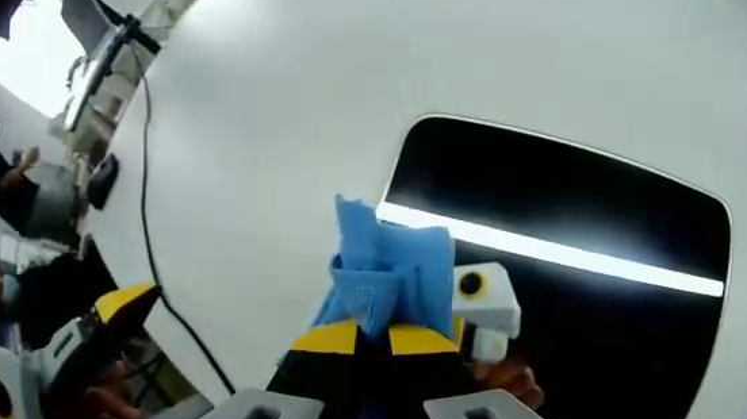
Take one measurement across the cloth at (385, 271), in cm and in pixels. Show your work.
Physical span ≈ 5.1 cm
Opposite edges: (331, 262), (453, 283)
Span in the image = √((453 - 331)² + (283 - 262)²) = 124 px
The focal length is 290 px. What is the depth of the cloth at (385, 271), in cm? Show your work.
Depth = focal length × physical span / span in the image = 290 × 5.1 / 124 = 11.9 cm
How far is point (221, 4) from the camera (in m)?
0.38
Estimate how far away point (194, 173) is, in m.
0.23
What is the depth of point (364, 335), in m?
0.10
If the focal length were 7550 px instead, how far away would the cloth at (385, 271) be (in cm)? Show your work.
Depth = focal length × physical span / span in the image = 7550 × 5.1 / 124 = 310.5 cm
